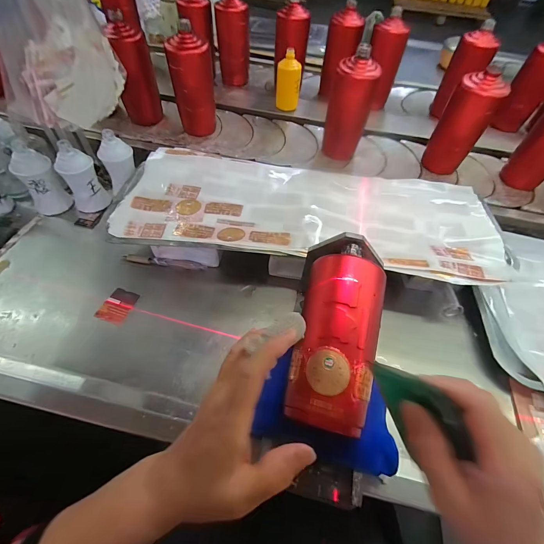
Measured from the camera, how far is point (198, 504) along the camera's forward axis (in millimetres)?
199

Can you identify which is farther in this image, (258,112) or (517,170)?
(258,112)

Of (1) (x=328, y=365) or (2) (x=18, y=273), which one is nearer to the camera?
(1) (x=328, y=365)

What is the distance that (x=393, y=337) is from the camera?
1.668 feet

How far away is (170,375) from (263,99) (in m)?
0.710

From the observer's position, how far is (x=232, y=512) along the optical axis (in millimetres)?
198

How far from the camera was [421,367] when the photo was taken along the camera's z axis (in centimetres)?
46.7

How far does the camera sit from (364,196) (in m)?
0.499

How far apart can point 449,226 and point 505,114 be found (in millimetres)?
479

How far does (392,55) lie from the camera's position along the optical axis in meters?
0.646

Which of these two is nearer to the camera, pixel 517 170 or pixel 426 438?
pixel 426 438

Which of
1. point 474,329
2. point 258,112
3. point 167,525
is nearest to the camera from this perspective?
point 167,525

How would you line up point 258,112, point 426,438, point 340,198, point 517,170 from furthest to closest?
point 258,112 > point 517,170 > point 340,198 > point 426,438

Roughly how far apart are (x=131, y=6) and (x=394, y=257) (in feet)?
3.020

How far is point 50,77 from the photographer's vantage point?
0.379 m

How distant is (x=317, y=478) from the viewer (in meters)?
0.296

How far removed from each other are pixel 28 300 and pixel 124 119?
480 millimetres

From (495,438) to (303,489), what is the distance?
19.6cm

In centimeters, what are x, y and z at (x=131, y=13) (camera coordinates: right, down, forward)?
(-36.6, -67.3, 74.4)

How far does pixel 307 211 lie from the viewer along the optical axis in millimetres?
470

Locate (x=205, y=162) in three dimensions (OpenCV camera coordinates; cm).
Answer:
(-12.2, -20.2, 53.0)

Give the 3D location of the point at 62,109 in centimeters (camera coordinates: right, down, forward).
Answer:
(-29.1, -22.6, 40.1)

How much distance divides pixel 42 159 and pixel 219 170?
0.920ft
